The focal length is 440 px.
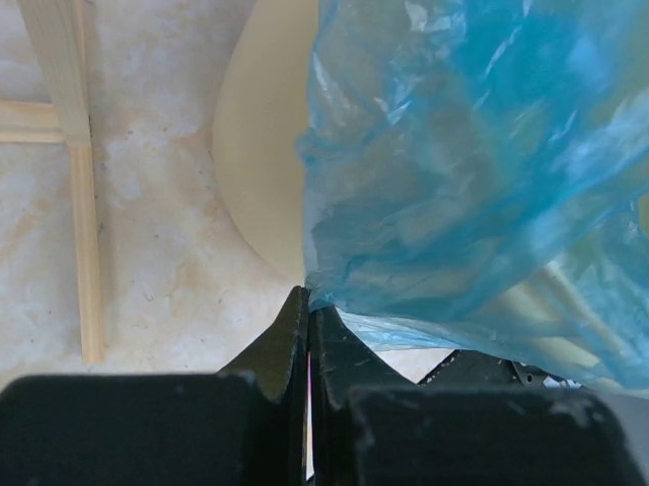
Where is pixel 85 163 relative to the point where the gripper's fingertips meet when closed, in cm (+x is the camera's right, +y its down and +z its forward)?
(-13.3, -6.5, 9.8)

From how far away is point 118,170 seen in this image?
0.275 m

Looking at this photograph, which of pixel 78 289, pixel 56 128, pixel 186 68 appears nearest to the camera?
pixel 56 128

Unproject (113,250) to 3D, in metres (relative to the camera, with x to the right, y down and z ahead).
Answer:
(-0.134, 0.005, 0.272)

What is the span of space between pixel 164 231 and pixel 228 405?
0.274 meters

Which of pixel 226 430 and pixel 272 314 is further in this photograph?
pixel 272 314

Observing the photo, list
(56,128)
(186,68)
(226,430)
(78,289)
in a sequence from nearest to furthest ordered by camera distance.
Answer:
(226,430) < (56,128) < (78,289) < (186,68)

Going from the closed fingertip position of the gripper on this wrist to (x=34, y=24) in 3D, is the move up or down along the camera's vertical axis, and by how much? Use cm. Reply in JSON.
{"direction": "up", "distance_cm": 7.9}

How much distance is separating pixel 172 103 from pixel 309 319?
9.17 inches

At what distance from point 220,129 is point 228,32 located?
0.077 meters

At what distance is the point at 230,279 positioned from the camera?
30.5 cm

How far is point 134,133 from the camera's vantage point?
11.04 inches

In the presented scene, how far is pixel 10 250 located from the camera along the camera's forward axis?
24.6 centimetres

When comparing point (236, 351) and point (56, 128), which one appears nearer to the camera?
point (56, 128)

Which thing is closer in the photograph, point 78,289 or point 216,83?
point 78,289

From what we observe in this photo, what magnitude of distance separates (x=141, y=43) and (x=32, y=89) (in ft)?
0.241

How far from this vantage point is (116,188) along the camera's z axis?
10.79 inches

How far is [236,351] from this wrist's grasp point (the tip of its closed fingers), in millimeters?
175

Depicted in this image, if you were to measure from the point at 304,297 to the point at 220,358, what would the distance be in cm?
18.9

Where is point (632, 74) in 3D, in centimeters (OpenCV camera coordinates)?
(11.2, -6.1, 16.1)

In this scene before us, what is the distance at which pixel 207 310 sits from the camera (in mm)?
297

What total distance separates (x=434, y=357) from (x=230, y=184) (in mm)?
229

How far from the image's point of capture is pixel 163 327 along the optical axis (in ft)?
0.929

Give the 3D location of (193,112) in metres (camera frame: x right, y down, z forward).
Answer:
(-0.091, -0.090, 0.298)

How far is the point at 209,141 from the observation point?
11.91 inches

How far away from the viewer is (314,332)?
0.346ft

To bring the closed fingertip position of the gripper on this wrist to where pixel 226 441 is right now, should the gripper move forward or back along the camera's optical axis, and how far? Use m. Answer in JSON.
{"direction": "back", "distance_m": 0.118}
